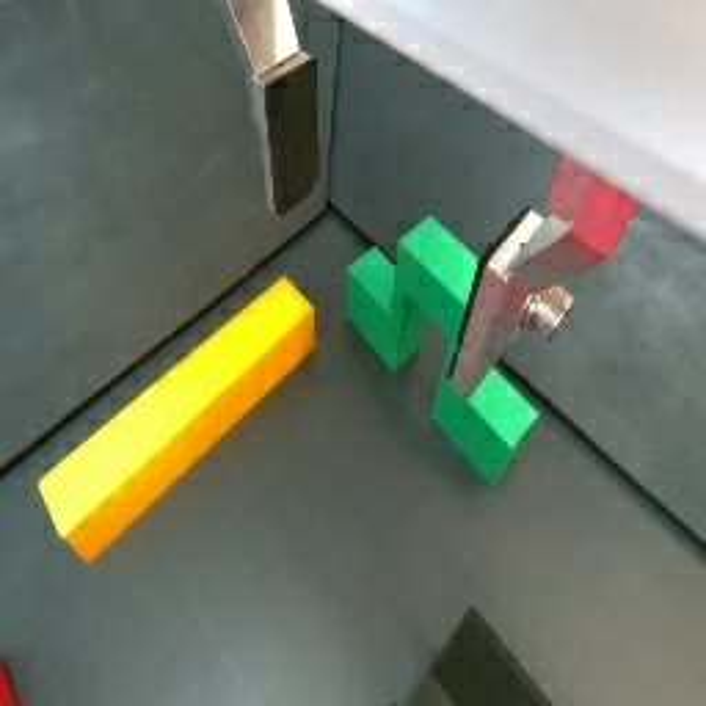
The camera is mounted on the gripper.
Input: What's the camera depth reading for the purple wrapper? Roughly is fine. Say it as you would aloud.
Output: Not in frame
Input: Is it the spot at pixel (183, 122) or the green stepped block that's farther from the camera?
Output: The spot at pixel (183, 122)
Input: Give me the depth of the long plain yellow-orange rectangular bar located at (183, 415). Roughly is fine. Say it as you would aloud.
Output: Twenty-nine centimetres
